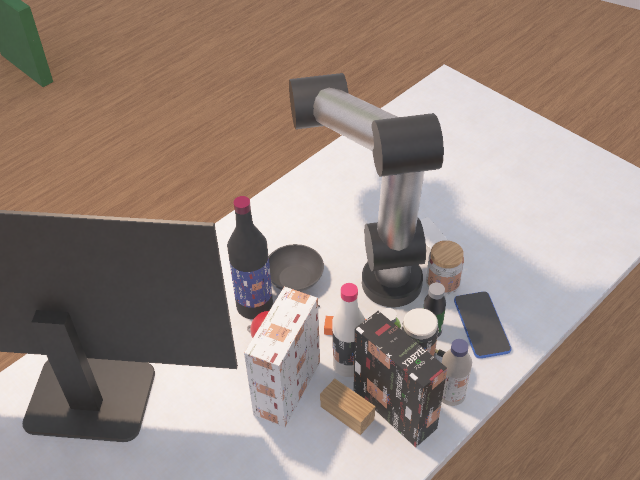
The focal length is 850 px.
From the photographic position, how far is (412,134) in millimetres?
1402

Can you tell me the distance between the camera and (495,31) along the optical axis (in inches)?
135.28

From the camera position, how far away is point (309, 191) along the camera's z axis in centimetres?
196.8

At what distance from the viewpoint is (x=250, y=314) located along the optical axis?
1.713m

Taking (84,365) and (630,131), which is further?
(630,131)

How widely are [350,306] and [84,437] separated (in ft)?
1.775

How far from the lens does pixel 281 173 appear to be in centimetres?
290.5

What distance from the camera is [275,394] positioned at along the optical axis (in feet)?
4.865

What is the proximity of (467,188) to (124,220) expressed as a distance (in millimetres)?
977

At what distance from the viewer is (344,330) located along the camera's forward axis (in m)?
1.523

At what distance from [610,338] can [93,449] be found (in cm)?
152.4

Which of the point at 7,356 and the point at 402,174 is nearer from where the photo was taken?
the point at 402,174

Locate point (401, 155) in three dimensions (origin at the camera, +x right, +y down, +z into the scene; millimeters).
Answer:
(134, -139, 1402)

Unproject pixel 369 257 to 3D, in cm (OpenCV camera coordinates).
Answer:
(9.8, 3.5, 168.9)

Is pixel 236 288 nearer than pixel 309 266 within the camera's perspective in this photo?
Yes

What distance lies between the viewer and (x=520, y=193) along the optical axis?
195.0 centimetres

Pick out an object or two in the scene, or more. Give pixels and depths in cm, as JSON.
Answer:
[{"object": "monitor", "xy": [108, 313], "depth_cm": 138.7}, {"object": "box", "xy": [398, 378], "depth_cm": 143.1}]

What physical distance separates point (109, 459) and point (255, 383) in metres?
0.302
